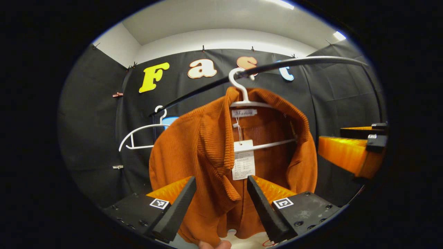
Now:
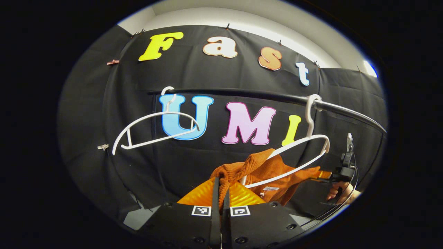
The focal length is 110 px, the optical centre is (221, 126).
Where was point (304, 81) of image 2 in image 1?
[287, 76]
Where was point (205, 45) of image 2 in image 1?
[188, 70]
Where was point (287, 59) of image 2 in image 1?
[263, 62]
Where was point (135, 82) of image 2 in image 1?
[140, 110]
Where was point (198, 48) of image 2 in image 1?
[184, 74]
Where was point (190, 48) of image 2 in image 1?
[177, 75]
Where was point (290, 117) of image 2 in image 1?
hidden
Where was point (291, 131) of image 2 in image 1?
hidden
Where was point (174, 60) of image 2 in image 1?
[167, 89]
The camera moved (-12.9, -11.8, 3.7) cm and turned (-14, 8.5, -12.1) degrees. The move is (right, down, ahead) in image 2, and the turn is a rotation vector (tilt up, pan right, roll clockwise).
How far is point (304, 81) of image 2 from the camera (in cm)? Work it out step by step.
Match in image 1: (287, 76)
Lens distortion: too large to triangulate
Estimated depth ≈ 71.2 cm
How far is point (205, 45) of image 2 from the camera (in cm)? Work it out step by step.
Match in image 1: (188, 70)
Lens distortion: too large to triangulate
Estimated depth ≈ 55.8 cm
